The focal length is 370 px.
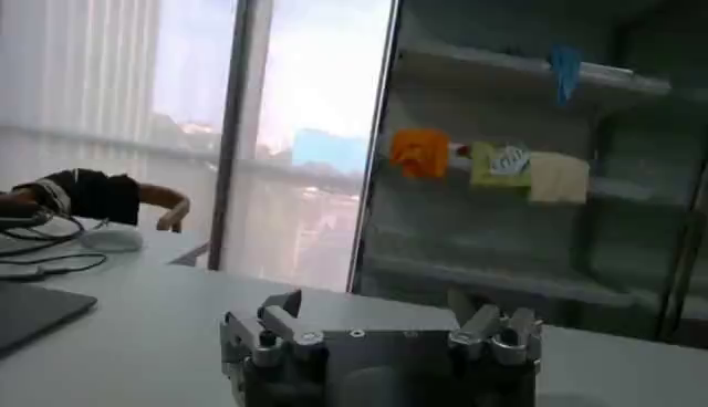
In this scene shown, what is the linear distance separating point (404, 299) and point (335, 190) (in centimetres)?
59.9

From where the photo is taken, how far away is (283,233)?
1.82 meters

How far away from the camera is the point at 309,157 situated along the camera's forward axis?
177.2cm

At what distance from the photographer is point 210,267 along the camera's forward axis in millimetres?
1847

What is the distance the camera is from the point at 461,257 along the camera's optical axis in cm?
136.2

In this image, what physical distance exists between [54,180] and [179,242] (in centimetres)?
106.1

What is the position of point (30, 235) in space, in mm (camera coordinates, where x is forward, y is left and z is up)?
(670, 601, -50)

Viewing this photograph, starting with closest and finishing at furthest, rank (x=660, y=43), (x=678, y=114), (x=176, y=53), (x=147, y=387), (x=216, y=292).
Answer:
(x=147, y=387) < (x=216, y=292) < (x=678, y=114) < (x=660, y=43) < (x=176, y=53)

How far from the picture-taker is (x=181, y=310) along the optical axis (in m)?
0.49

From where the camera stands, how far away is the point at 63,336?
389mm

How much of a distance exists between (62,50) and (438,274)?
6.807 feet

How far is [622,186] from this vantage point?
118.9cm

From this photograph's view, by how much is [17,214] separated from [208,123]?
1158 millimetres

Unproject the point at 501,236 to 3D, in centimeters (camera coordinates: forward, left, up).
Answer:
(156.9, -63.1, -12.1)

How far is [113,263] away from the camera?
0.61 metres

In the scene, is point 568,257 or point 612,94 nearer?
point 612,94

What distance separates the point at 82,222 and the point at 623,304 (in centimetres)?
159.0

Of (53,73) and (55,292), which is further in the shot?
(53,73)

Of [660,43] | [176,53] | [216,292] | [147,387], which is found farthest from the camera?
[176,53]

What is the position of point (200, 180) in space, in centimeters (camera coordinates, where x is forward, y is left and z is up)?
(183.7, 77.9, 13.8)

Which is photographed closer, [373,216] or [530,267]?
[530,267]

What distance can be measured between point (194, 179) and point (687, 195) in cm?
195.9

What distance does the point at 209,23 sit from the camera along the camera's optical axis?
1.75m
